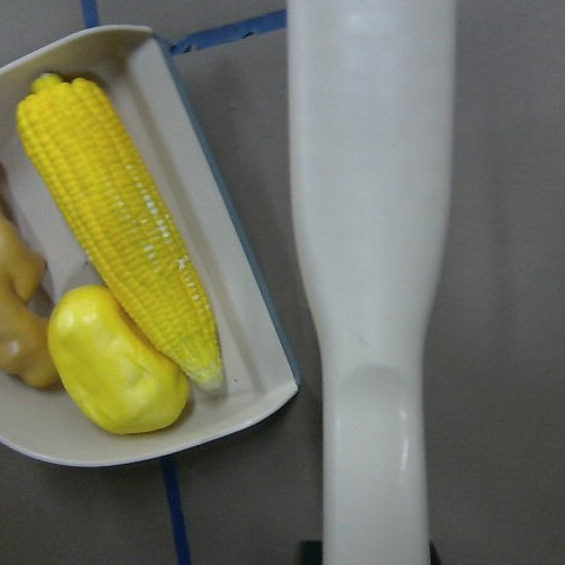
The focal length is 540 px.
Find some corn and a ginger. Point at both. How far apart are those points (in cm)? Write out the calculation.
Corn: at (84, 153), depth ≈ 28.5 cm
Ginger: at (2, 276), depth ≈ 31.5 cm
Offset in the image plane ≈ 8.8 cm
Depth offset = 31.5 - 28.5 = 3.0 cm
Total distance = √(offset in the image plane² + depth offset²) = √(8.8² + 3.0²) = 9.3 cm
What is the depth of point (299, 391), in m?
0.334
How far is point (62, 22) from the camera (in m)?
0.335
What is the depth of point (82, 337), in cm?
29.6
